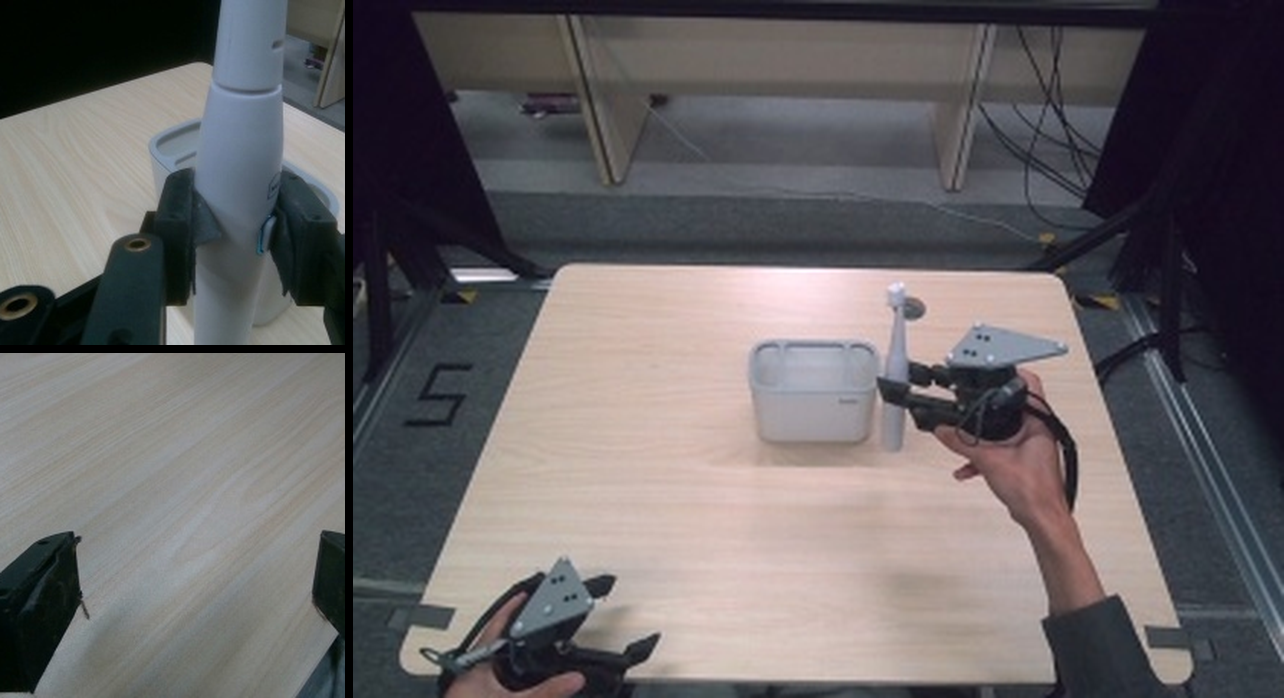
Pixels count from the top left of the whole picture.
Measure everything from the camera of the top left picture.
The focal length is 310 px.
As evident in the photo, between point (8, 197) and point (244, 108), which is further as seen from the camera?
point (8, 197)

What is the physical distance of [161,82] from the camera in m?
0.595

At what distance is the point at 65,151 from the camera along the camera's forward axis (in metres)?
0.446

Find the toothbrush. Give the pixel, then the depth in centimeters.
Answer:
(240,173), 8.1 centimeters

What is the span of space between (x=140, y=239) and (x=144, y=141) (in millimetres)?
391

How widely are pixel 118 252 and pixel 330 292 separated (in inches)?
1.98

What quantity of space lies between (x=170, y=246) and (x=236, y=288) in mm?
48

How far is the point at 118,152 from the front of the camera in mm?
438

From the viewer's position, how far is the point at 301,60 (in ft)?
7.214

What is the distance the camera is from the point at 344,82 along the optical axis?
167.5 centimetres

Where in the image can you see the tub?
(175, 147)

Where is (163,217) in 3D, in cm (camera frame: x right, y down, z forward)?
(-0.2, 1.1, 7.5)

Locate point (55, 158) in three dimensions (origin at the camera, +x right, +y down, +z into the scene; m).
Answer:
(-0.156, -0.018, 0.436)

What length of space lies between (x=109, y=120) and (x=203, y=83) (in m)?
0.195

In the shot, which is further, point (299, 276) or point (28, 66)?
point (28, 66)

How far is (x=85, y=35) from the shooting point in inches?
24.77

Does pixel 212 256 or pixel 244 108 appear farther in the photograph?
pixel 212 256

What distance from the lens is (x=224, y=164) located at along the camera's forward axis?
8.1cm

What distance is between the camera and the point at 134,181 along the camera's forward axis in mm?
393
